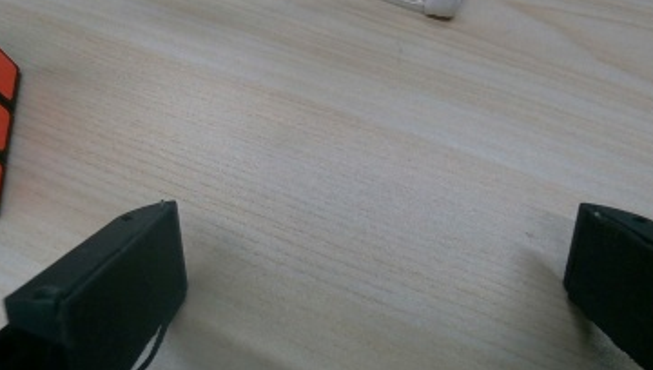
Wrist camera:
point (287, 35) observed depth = 0.14 m
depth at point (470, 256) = 0.10 m
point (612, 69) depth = 0.13 m
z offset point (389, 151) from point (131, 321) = 0.05 m
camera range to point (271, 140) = 0.12 m
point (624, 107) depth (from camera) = 0.12 m
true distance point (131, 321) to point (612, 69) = 0.15 m
